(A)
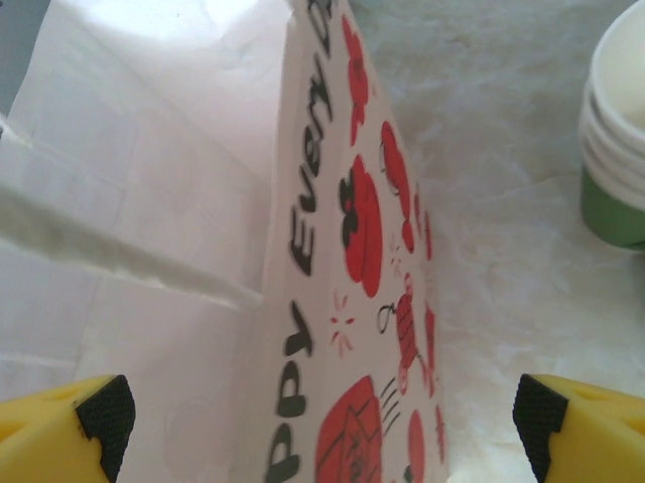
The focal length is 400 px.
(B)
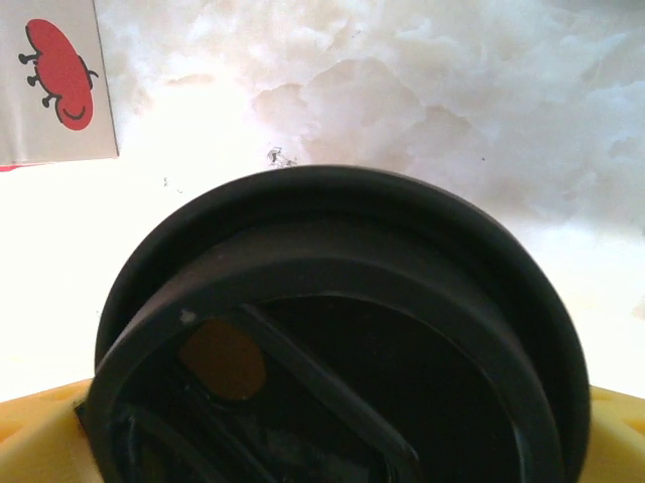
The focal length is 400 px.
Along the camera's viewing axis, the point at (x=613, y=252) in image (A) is 27.8 cm out.
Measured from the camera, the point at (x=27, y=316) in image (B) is 20.9 cm away.
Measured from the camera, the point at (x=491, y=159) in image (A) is 33.9 cm away.
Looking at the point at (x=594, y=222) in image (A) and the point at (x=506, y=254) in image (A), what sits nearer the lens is the point at (x=594, y=222) in image (A).
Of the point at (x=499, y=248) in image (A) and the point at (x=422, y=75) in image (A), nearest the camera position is the point at (x=499, y=248) in image (A).
